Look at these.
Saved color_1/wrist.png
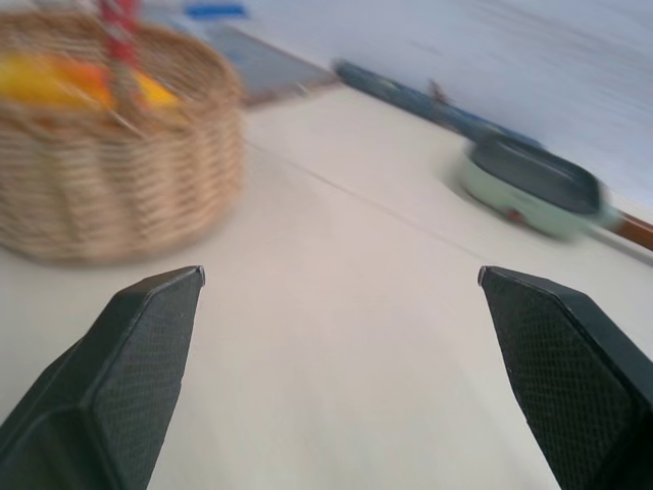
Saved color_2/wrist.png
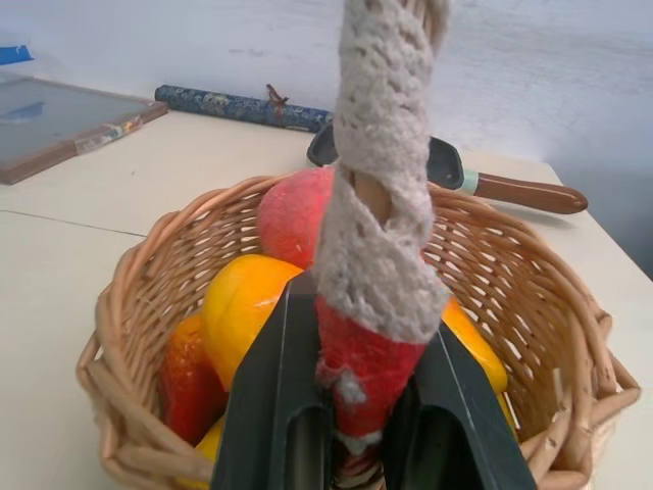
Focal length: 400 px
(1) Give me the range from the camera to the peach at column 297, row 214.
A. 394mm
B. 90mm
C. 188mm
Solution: C. 188mm
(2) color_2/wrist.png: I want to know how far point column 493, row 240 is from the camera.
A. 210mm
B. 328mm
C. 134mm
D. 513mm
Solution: A. 210mm
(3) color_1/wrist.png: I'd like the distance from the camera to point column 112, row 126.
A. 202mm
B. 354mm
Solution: A. 202mm
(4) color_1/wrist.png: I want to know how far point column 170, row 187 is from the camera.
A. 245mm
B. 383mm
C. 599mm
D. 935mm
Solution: A. 245mm
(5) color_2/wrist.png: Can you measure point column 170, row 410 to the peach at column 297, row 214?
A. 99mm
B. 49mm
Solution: A. 99mm
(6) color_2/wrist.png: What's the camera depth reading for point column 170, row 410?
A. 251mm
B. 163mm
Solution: B. 163mm
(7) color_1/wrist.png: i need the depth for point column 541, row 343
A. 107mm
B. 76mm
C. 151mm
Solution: B. 76mm
